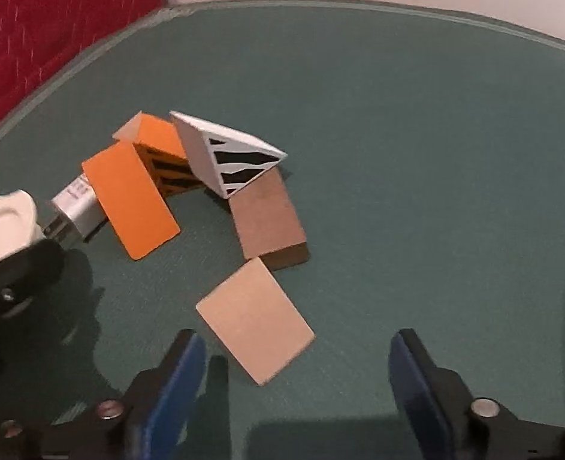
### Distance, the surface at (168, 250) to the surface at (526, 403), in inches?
6.9

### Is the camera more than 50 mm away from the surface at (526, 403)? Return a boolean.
true

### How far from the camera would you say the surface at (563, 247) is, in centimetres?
14.6

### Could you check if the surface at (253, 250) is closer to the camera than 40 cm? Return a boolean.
true

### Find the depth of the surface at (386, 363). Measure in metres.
0.128

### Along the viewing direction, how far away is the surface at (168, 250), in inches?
7.0

